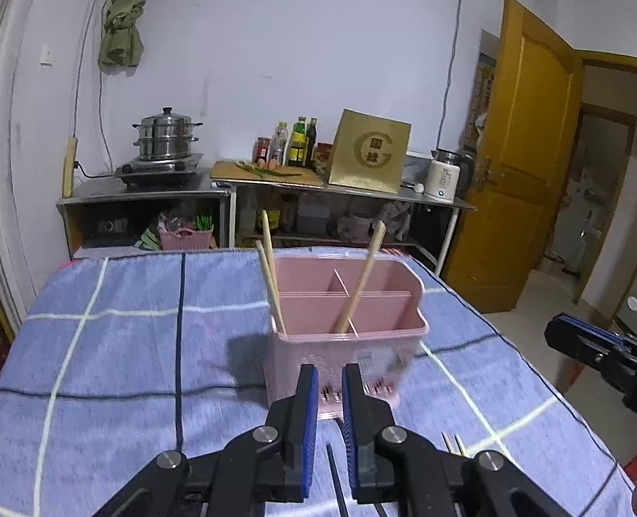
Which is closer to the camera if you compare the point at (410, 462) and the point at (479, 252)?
The point at (410, 462)
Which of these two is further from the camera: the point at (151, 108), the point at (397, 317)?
The point at (151, 108)
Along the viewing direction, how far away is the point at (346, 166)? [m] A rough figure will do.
About 1.2 m
